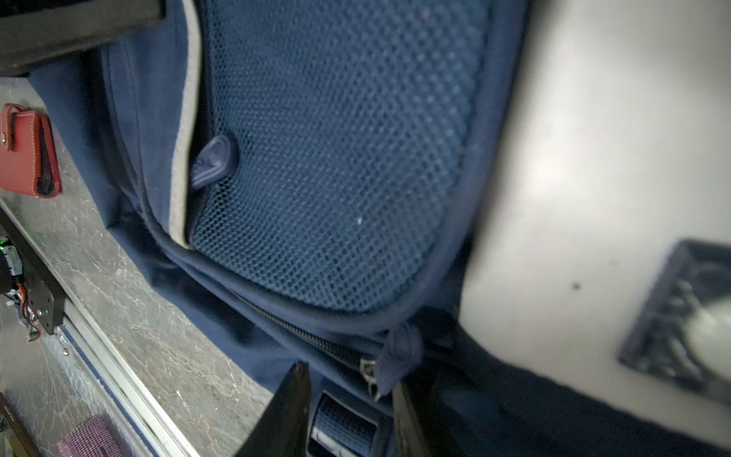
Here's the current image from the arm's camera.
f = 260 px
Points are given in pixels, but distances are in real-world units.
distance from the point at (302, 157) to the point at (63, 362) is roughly 48.5 cm
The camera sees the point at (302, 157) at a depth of 6.7 cm.
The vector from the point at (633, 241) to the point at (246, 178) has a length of 9.4 cm.
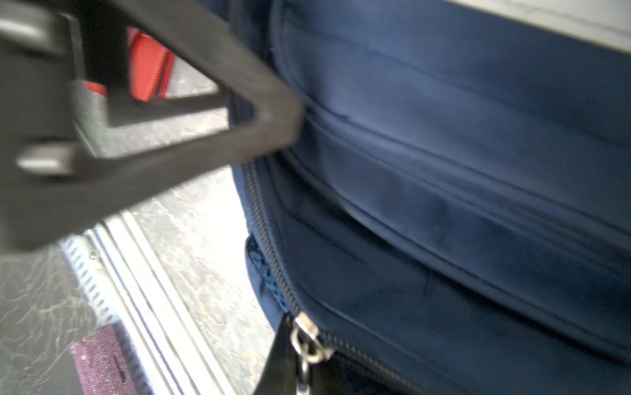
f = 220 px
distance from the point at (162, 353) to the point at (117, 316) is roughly 7.7 cm
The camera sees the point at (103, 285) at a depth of 28.0 cm.
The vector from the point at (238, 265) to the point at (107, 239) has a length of 19.0 cm.
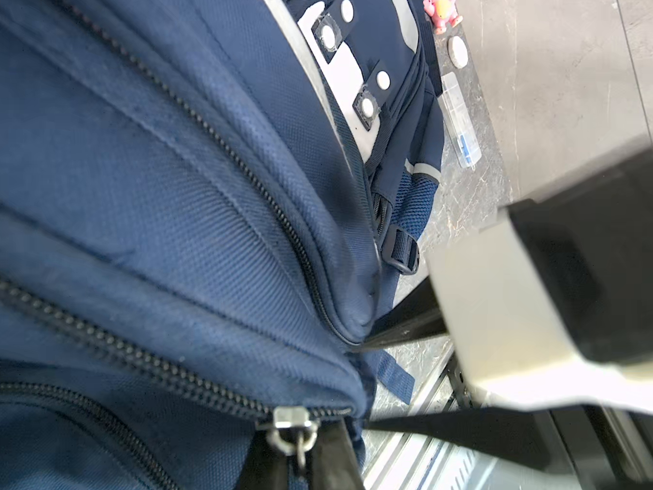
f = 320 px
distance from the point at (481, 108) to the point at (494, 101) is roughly 8.4 cm
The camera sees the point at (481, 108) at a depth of 56.3 cm.
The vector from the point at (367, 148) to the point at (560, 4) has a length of 46.9 cm.
